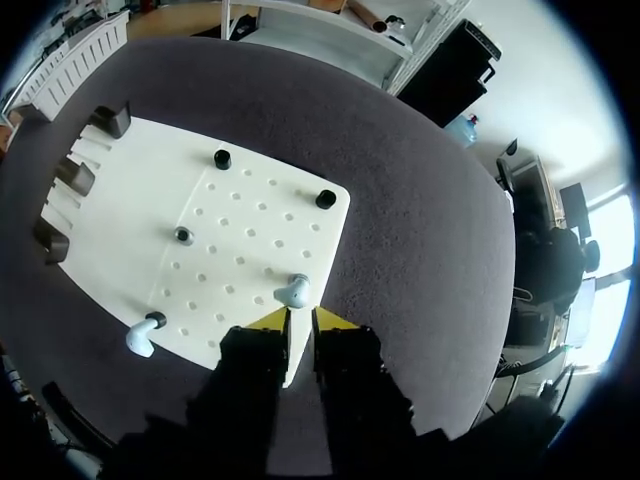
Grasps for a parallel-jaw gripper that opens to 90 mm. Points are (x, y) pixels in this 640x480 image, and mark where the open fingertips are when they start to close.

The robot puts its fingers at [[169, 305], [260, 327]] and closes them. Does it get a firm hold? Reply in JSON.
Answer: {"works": false, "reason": "misses"}

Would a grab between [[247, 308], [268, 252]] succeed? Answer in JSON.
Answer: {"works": false, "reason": "slips"}

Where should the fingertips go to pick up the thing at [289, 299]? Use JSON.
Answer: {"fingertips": [[274, 318], [295, 263]]}

